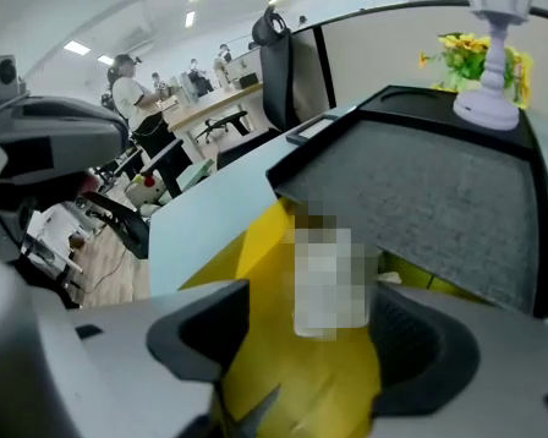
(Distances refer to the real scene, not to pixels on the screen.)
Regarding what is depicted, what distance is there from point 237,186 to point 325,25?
811mm

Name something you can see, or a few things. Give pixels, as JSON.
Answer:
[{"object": "yellow tray", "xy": [284, 362]}]

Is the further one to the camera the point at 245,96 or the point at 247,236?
the point at 245,96

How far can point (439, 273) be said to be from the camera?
2.89 inches

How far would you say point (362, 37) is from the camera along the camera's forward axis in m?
0.422

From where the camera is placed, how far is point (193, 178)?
1005mm

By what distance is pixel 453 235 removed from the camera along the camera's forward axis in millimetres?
79

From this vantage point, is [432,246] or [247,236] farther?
[247,236]

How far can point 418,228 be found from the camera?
0.301ft

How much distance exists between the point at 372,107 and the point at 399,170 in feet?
0.379

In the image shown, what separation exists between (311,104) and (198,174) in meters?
0.789

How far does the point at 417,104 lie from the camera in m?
0.150

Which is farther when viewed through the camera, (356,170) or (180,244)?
(180,244)

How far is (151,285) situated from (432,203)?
1.066 feet

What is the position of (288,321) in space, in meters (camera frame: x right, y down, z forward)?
(0.010, 0.092, 0.160)

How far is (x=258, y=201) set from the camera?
0.264 meters

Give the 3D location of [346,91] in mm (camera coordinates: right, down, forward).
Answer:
(323, -592, 683)

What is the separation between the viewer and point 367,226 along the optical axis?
0.355 ft
